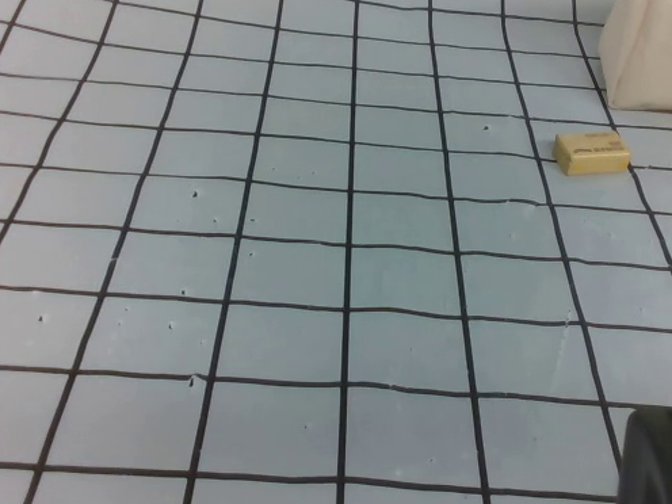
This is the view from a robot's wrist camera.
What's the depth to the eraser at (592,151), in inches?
Depth: 16.0 in.

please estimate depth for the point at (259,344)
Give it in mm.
It's roughly 311 mm from the lens.

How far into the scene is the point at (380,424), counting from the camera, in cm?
Depth: 28.8 cm.

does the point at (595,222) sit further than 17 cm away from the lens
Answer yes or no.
yes

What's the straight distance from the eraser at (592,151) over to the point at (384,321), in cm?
I get 15.8 cm.

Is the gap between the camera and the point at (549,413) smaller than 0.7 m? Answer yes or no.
yes

